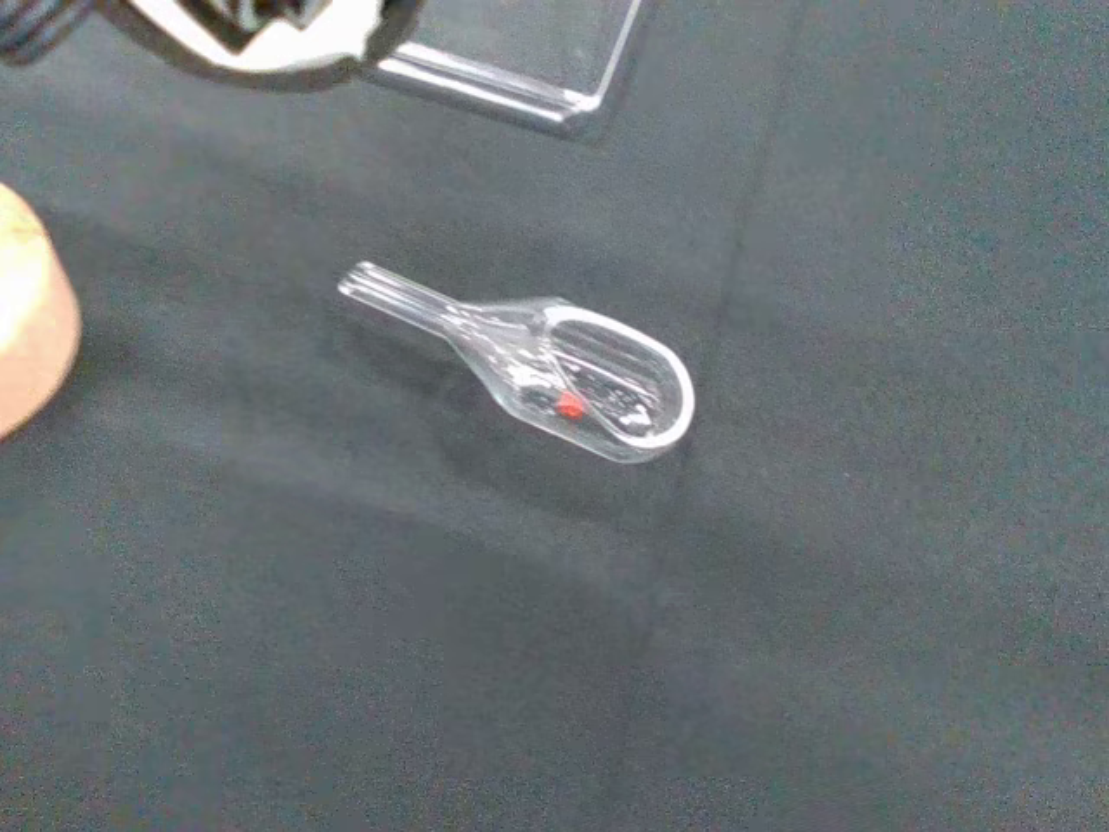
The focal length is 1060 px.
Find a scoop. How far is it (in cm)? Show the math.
Position in the image: (572, 371)
Endpoints: (353, 272), (689, 425)
Span in pixels = sqrt((689 - 353)**2 + (425 - 272)**2) = 369 px
Real span ~ 10.7 cm
Depth = focal length * real span / span in pixels = 1060 * 10.7 / 369 = 30.7 cm
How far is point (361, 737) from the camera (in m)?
0.25
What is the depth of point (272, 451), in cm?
28.6
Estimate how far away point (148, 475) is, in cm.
27.9
